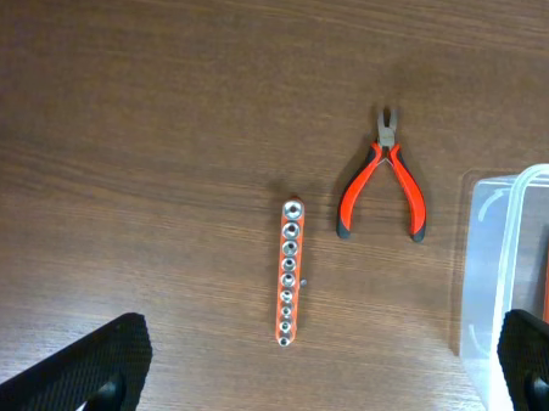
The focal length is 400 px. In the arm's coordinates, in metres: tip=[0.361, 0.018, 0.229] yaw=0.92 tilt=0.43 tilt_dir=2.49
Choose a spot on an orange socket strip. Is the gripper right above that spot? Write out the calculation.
Orange socket strip: at (292, 218)
Spot straight below the gripper: (325, 225)
Gap right in the image ≈ -0.026 m
Gap up in the image ≈ 0.008 m
Image right, in the arm's axes = (cos(yaw), sin(yaw)) = (cos(0.92), sin(0.92)) = (0.606, 0.796)
Image up, in the arm's axes = (-sin(yaw), cos(yaw)) = (-0.796, 0.606)
Move = gap right × image right + gap up × image up = -0.026 × (0.606, 0.796) + 0.008 × (-0.796, 0.606) = (-0.022, -0.016) m
New position = tip + move = (0.361, 0.018) + (-0.022, -0.016) = (0.339, 0.002) m
Distance to move = √((-0.022)² + (-0.016)²) = 0.027 m
Lined up (within 0.02 m)? 0.027 ≥ 0.02, so no
